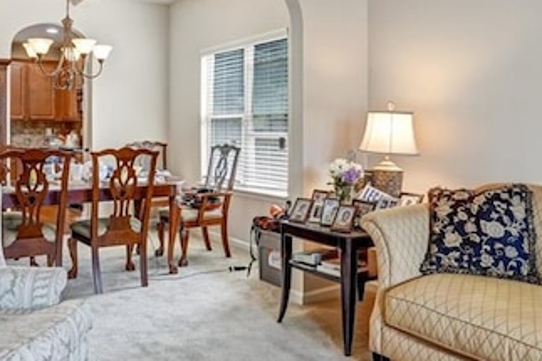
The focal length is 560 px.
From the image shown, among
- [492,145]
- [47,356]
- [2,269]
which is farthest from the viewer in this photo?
[492,145]

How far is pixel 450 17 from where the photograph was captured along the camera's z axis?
344cm

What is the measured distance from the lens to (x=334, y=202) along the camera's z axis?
3.27 m

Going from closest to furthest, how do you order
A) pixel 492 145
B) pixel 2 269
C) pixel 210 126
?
pixel 2 269 → pixel 492 145 → pixel 210 126

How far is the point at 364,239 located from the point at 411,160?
100cm

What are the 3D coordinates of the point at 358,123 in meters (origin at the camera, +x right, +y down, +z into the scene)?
(0.64, -0.42, 4.08)

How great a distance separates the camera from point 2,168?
4.20 meters

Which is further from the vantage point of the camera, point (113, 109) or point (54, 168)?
point (113, 109)

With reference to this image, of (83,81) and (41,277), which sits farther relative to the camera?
(83,81)

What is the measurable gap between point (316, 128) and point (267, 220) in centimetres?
74

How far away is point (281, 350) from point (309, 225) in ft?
2.26

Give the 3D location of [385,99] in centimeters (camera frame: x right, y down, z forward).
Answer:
(81, -57, 393)

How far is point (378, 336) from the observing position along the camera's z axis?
8.82 feet

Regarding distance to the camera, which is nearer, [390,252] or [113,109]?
[390,252]

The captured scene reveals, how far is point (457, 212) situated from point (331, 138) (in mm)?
1310

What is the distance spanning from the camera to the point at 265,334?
3302 mm

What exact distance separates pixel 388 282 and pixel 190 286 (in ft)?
6.58

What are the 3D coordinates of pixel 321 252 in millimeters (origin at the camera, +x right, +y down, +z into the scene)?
(316, 443, 3563)

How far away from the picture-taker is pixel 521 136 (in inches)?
123

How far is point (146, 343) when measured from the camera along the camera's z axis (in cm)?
318

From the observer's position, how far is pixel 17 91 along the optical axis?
22.1ft

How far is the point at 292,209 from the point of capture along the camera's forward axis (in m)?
3.49

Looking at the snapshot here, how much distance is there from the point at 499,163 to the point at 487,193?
1.54 feet
